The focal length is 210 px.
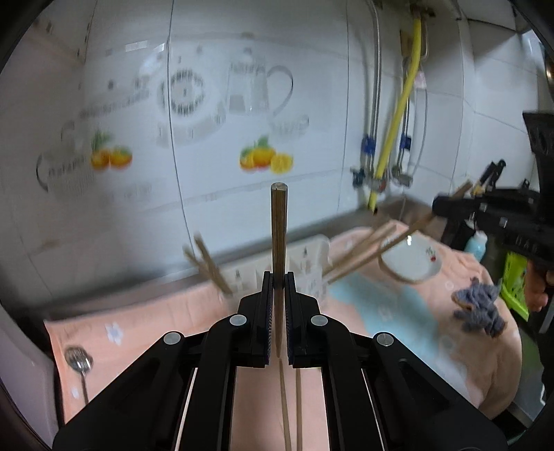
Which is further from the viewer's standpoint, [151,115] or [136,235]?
[136,235]

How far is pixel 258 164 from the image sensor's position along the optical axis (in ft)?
1.099

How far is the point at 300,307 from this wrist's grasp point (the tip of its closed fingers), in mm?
43

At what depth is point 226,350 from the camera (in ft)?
0.201

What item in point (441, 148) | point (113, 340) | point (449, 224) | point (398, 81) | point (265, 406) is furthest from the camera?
point (449, 224)

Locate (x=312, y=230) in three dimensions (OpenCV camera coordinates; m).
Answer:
(0.071, 0.012, 0.447)

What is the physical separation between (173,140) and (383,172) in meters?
0.493

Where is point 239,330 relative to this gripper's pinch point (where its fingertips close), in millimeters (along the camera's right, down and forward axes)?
(-15, 5, -57)

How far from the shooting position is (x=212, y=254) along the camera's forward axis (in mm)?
366

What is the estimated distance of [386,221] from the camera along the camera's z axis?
0.587m

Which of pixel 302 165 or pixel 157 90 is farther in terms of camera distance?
pixel 302 165

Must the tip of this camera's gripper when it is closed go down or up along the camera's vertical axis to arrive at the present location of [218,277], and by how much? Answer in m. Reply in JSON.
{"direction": "down", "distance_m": 0.023}

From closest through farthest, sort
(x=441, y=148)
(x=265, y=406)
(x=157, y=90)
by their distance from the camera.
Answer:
(x=157, y=90), (x=265, y=406), (x=441, y=148)

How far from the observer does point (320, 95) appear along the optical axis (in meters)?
0.328

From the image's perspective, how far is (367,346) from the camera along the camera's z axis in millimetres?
68

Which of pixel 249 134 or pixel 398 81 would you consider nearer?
pixel 249 134

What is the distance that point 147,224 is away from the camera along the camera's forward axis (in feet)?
0.923

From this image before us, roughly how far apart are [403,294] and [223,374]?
19.10 inches

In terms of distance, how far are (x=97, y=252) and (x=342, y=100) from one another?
51.5 centimetres

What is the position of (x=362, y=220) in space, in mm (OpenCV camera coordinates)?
(213, -10, 516)

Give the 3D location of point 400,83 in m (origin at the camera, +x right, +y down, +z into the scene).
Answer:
(0.324, -0.375, 0.406)

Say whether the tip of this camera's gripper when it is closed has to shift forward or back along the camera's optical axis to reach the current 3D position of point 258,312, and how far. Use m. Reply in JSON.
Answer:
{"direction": "back", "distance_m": 0.044}

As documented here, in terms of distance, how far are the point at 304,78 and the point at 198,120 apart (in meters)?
0.189

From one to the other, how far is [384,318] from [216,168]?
41.7cm

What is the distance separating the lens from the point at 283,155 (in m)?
0.351

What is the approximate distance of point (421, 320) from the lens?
343mm

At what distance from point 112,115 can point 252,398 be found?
1.453 ft
